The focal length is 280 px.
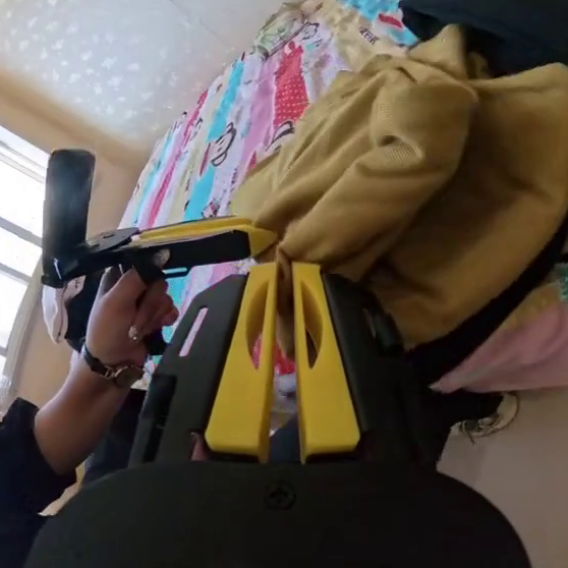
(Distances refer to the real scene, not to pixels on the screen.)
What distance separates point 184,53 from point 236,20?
13.30 inches

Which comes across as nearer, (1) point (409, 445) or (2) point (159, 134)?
(1) point (409, 445)

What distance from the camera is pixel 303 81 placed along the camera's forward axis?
0.501 meters

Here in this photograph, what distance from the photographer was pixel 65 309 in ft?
2.350

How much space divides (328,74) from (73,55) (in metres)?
1.684

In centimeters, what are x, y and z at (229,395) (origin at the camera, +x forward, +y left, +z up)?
(6.9, 1.4, -2.8)

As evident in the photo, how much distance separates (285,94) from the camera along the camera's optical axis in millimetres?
545

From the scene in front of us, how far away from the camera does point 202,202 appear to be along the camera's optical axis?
618 mm

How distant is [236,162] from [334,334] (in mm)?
574

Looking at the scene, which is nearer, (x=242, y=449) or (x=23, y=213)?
(x=242, y=449)

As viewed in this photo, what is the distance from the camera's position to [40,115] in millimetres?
1311

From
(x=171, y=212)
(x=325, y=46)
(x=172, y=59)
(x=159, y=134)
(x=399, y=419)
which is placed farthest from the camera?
(x=159, y=134)

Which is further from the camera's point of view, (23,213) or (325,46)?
(23,213)

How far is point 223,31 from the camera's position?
1028 mm

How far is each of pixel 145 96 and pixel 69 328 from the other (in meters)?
1.397

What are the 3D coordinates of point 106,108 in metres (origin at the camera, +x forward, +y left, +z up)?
(1.383, 1.126, 1.107)

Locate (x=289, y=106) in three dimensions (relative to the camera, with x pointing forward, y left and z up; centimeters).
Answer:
(50.1, -1.3, 35.2)

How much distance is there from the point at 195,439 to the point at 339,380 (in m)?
0.039

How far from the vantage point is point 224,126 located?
0.759m

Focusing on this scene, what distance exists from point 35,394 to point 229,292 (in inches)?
69.34

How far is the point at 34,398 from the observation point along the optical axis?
3.609ft

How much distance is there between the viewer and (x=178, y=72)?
123.6 cm

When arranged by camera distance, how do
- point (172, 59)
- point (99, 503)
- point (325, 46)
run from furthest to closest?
point (172, 59) → point (325, 46) → point (99, 503)
